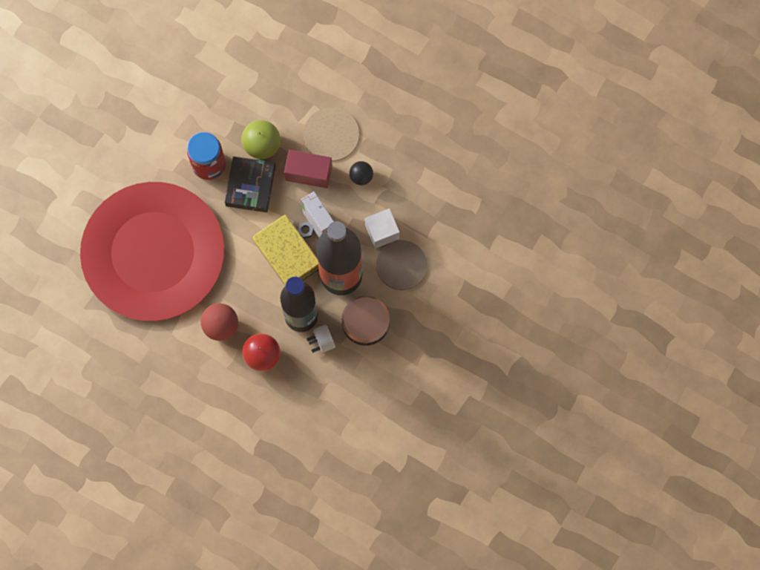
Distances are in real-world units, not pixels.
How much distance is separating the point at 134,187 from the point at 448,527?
0.831 metres

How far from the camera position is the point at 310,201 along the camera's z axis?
10.527 ft

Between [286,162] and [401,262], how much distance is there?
10.77 inches

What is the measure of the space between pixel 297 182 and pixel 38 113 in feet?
1.632

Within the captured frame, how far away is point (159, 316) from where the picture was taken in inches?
127.51

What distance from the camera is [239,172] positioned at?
3.288 meters

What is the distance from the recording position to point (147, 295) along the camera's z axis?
3.256 meters

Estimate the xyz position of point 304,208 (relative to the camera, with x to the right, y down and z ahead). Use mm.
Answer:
(-134, -136, 3235)

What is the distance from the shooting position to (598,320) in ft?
10.652

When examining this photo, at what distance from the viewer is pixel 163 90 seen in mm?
3355

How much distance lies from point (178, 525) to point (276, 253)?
507 millimetres

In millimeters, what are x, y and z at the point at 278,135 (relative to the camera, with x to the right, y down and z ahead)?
(-183, -270, 3284)

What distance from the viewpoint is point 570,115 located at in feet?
10.954

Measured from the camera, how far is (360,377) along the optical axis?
10.580 feet
